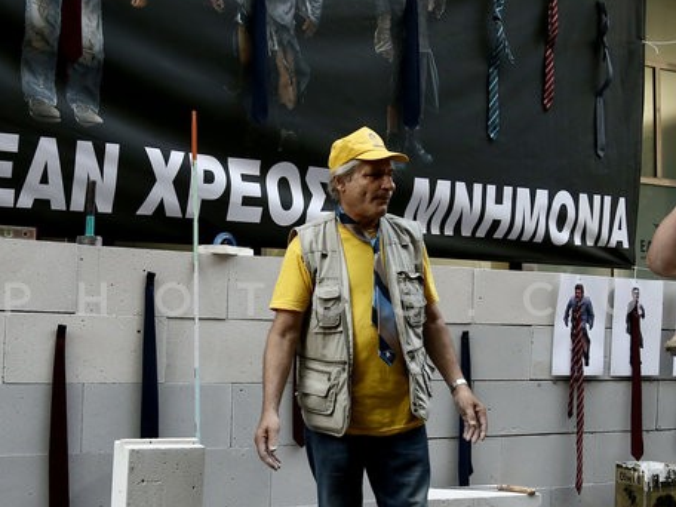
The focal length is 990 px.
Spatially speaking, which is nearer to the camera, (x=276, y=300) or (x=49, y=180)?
(x=276, y=300)

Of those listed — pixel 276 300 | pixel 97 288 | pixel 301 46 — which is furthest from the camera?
pixel 301 46

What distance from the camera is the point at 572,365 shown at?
273 inches

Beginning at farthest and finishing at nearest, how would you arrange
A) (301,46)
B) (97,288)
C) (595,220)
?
1. (595,220)
2. (301,46)
3. (97,288)

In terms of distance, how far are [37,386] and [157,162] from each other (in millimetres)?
1422

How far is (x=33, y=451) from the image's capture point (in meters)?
4.93

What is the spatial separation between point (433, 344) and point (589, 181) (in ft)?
11.6

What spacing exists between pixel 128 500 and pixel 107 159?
201 centimetres

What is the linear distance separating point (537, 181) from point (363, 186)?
10.8 ft

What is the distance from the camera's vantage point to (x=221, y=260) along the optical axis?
554cm

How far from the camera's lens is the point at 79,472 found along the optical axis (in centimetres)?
505

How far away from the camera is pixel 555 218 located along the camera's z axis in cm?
731

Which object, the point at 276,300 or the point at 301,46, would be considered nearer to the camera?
the point at 276,300

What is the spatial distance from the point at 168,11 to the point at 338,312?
2.44m

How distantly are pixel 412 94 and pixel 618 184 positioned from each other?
2.03 m

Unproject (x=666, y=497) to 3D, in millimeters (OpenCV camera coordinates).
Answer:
(2192, 1644, 6834)

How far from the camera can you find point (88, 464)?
508cm

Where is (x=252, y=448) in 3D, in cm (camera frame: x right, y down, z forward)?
(-49, 111, 557)

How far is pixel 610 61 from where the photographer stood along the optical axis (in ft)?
25.5

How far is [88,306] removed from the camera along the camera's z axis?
16.7ft

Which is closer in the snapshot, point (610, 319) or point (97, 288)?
point (97, 288)

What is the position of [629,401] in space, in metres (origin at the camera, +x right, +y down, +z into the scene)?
(2.07, 1.06, 7.29)

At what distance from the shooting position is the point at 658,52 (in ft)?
36.6
